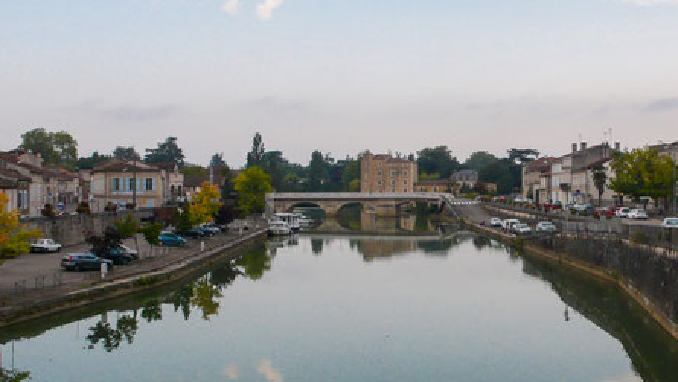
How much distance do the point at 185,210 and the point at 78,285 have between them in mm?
27163

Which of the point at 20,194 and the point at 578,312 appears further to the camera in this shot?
the point at 20,194

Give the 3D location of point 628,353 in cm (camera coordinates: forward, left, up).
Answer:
(2629, -1048, -590)

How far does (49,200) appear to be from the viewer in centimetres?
7512

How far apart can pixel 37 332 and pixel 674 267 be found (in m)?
24.6

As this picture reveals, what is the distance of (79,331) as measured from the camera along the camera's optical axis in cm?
3080

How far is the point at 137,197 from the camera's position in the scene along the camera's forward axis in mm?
79375

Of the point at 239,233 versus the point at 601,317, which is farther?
the point at 239,233

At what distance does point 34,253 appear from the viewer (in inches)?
1927

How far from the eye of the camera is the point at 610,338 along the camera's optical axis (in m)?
29.0

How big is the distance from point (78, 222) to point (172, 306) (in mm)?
22581

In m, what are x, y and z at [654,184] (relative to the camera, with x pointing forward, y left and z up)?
(61.01, -26.60, 0.51)

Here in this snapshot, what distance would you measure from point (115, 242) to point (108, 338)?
14482mm

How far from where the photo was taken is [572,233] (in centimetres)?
5248

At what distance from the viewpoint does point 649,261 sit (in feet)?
107

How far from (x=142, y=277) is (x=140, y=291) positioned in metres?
0.79

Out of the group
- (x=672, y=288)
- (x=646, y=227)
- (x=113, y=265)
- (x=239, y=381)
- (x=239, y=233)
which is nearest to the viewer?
(x=239, y=381)

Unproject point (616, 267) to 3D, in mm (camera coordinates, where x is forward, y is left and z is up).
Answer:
(41097, -15684, -4312)

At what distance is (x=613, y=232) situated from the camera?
42.6 metres

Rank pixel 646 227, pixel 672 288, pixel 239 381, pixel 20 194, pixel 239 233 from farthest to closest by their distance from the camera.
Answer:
pixel 239 233
pixel 20 194
pixel 646 227
pixel 672 288
pixel 239 381

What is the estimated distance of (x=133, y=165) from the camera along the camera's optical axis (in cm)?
7950

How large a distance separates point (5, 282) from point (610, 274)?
105ft
